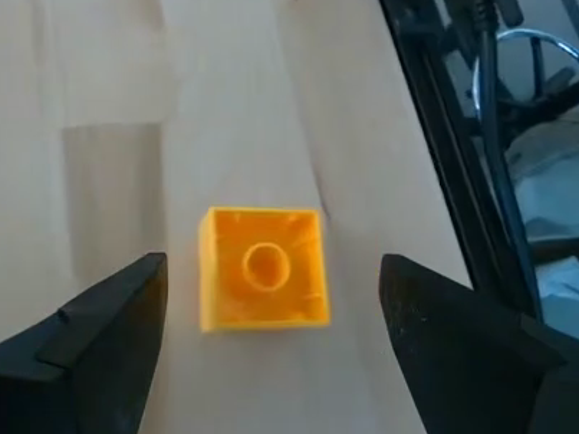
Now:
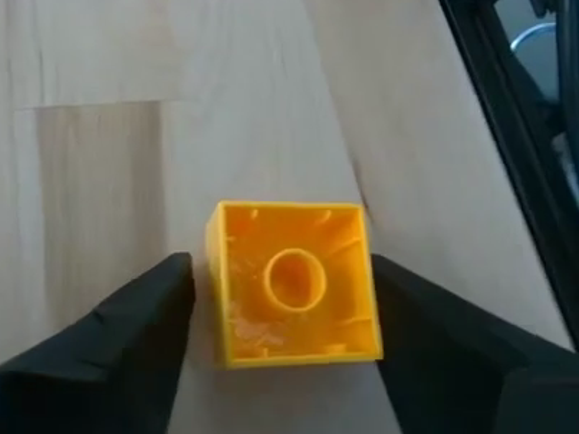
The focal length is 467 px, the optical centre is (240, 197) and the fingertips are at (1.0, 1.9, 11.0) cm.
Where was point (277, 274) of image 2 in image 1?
[253, 262]
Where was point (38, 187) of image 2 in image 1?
[65, 192]
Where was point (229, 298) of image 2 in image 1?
[216, 280]
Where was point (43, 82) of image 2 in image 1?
[67, 106]
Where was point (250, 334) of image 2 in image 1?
[232, 305]
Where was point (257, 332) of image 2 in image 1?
[238, 304]
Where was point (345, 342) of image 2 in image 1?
[303, 312]
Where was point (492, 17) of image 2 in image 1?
[435, 53]
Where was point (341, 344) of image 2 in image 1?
[300, 312]
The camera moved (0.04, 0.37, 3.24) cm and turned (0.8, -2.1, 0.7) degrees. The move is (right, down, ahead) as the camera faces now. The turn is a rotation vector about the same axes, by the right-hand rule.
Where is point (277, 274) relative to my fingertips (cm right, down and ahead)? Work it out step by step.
Same point in image 1: (253, 262)
Lens distortion: small
Corrected for the turn = (253, 262) rotated by (-0.8, 2.1, -0.7) degrees = (271, 269)
Disparity in x = 271 - 277 = -6 px, too small to triangulate
Depth: about 9.7 cm
Right of the camera = (x - centre x) * depth / focal length = (277 - 240) * 9.7 / 467 = 0.8 cm
Down from the camera = (y - centre y) * depth / focal length = (274 - 197) * 9.7 / 467 = 1.6 cm
Offset = (right, down, depth) - fingertips = (0.8, 1.6, 9.7) - (1.0, 1.9, 11.0) = (-0.2, -0.3, -1.3) cm
Would the fingertips close on that exact spot? yes
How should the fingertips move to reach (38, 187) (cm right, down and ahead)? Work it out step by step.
Same point in image 1: (65, 192)
Lens distortion: small
Corrected for the turn = (65, 192) rotated by (-0.8, 2.1, -0.7) degrees = (84, 201)
Disparity in x = 84 - 38 = 46 px
Pixels from centre = 84 - 240 = -156 px
Depth = (focal length * move right - pixels from centre * move ahead) / disparity = (467 * 0.04 - (-156) * 3.24) / 46 = (18.68 - (-505.44)) / 46 = 524.12 / 46 = 11.4 cm
Right of the camera = (x - centre x) * depth / focal length = (38 - 240) * 11.4 / 467 = -4.9 cm
Down from the camera = (y - centre y) * depth / focal length = (187 - 197) * 11.4 / 467 = -0.2 cm
Offset = (right, down, depth) - fingertips = (-4.9, -0.2, 11.4) - (1.0, 1.9, 11.0) = (-5.9, -2.1, 0.4) cm
Would the fingertips close on that exact spot? no
